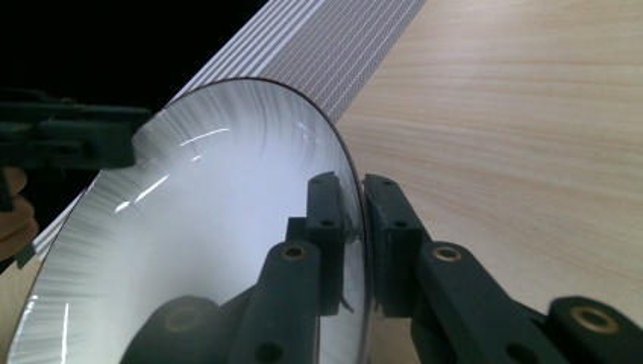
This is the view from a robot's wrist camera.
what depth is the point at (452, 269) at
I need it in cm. Approximately 6.2 cm.
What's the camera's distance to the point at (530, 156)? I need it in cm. It's roughly 15.1 cm from the lens.
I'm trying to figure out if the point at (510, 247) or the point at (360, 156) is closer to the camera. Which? That's the point at (510, 247).
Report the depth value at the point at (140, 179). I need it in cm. 17.7 cm from the camera.
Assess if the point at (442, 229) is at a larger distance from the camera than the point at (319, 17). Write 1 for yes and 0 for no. 0
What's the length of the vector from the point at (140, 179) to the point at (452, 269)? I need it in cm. I'd say 16.9 cm.
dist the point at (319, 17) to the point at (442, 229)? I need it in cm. I get 31.1 cm.
